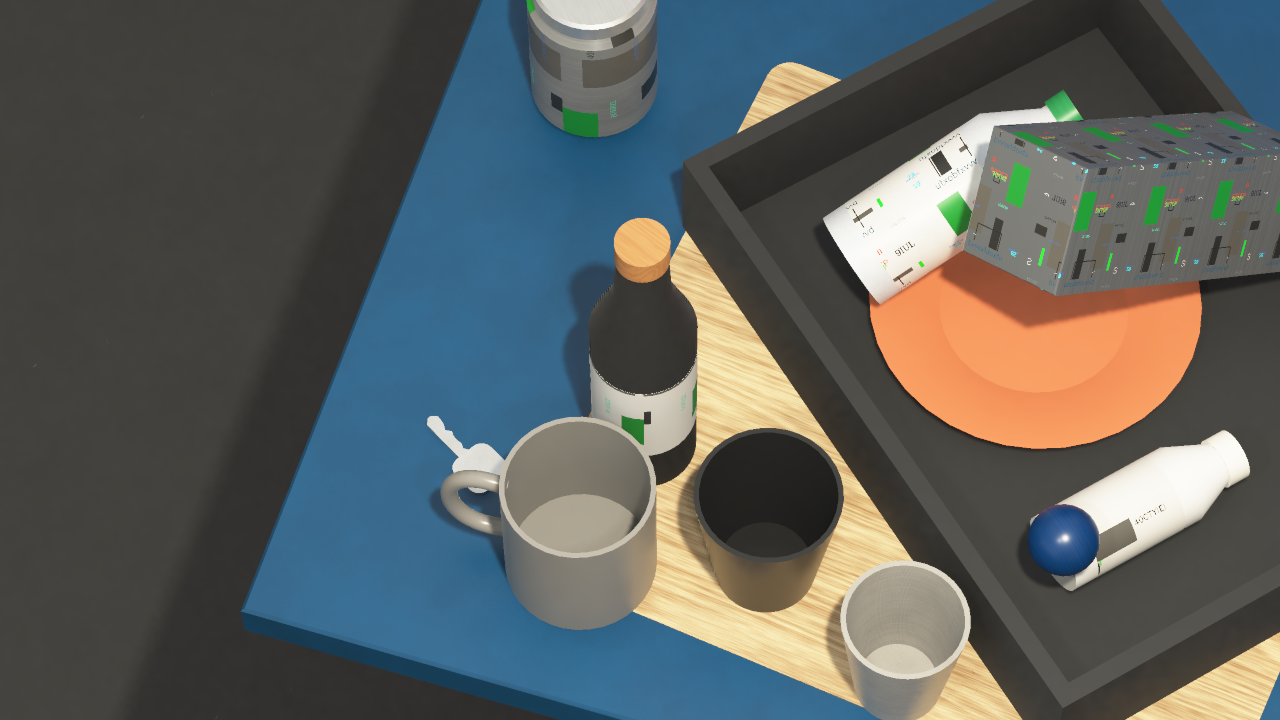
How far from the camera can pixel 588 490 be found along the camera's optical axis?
2311 millimetres

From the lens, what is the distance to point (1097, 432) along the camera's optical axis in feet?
7.603

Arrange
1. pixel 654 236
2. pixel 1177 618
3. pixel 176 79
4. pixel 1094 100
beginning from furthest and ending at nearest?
1. pixel 176 79
2. pixel 1094 100
3. pixel 1177 618
4. pixel 654 236

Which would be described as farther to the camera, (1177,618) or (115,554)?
(115,554)

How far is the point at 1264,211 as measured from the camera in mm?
2287

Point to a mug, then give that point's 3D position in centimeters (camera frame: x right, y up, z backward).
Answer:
(571, 521), at (-3.9, -9.2, -230.7)

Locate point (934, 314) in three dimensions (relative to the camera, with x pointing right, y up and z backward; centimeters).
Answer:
(17.3, 2.7, -236.5)

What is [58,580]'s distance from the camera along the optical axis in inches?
131.54

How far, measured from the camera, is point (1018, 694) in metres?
2.236

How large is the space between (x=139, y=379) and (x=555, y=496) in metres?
1.181

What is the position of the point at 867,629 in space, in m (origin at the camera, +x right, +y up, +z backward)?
(0.127, -0.150, -2.243)

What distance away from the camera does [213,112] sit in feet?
11.663

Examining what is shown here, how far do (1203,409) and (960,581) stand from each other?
206 mm

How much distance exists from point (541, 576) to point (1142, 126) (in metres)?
0.423

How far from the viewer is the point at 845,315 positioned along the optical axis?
7.778 ft

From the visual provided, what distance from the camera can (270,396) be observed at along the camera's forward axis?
134.69 inches

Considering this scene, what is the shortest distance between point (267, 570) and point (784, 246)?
1.196 ft

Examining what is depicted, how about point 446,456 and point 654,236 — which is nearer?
point 654,236
